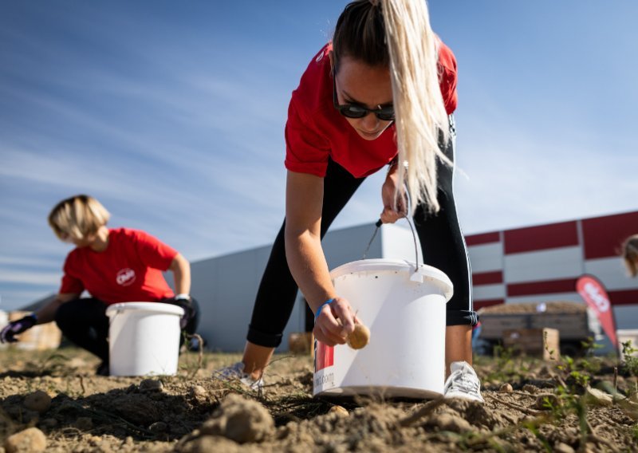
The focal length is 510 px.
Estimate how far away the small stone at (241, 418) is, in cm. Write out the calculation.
Edges: (209, 417), (273, 432)
Real size ≈ 14.0 cm
Size in pixels = √((273 − 209)² + (432 − 417)²) = 66 px
Depth = focal length × real size / size in pixels = 510 × 14.0 / 66 = 108.2 cm
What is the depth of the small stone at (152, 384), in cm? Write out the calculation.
Edges: (139, 385), (163, 385)
Real size ≈ 10.0 cm
Size in pixels = 163 − 139 = 24 px
Depth = focal length × real size / size in pixels = 510 × 10.0 / 24 = 212.5 cm
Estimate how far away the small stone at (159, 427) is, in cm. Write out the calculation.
Edges: (148, 428), (168, 426)
Real size ≈ 6.3 cm
Size in pixels = √((168 − 148)² + (428 − 426)²) = 20 px
Depth = focal length × real size / size in pixels = 510 × 6.3 / 20 = 160.7 cm
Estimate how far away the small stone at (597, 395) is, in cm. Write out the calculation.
Edges: (586, 393), (613, 402)
Real size ≈ 10.8 cm
Size in pixels = √((613 − 586)² + (402 − 393)²) = 28 px
Depth = focal length × real size / size in pixels = 510 × 10.8 / 28 = 196.7 cm
